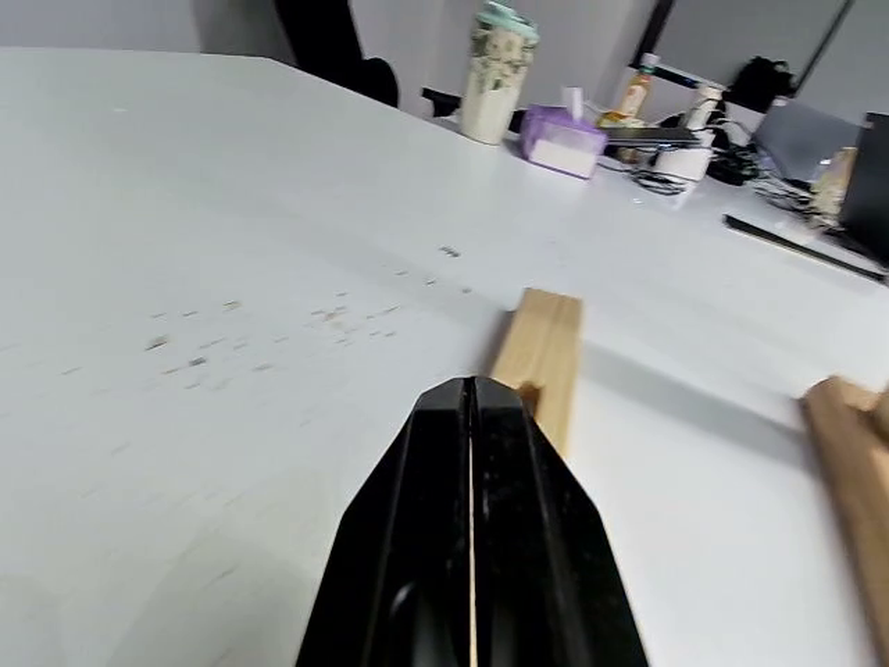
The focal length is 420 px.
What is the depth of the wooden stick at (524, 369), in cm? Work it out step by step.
Real size ~ 3.5 cm
Edges: (494, 365), (576, 376)
Size in the image = sqrt((576 - 494)**2 + (376 - 365)**2) = 83 px
Distance = focal length * real size / size in the image = 420 * 3.5 / 83 = 17.7 cm
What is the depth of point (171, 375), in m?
0.148
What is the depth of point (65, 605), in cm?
8.9
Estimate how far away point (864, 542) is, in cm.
15.9
